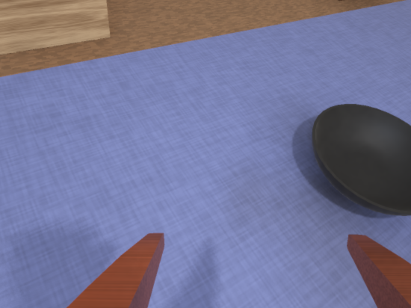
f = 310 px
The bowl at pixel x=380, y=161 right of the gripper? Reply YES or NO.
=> YES
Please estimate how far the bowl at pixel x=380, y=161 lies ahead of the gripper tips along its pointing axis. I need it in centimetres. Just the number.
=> 24.8
